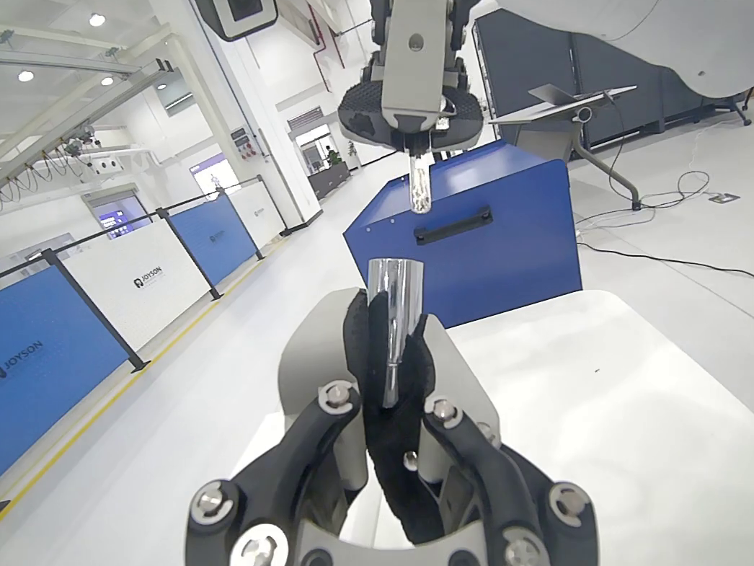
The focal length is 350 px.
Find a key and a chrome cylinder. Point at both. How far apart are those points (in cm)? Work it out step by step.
Key: at (421, 185), depth ~ 12.4 cm
Chrome cylinder: at (396, 298), depth ~ 11.8 cm
Gap in the image plane ~ 4.2 cm
Depth gap = 12.4 - 11.8 = 0.6 cm
Straight-line distance = sqrt(gap in the image plane**2 + depth gap**2) = sqrt(4.2**2 + 0.6**2) = 4.2 cm
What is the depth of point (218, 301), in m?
4.205
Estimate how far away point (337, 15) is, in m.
5.863
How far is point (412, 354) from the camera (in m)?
0.114
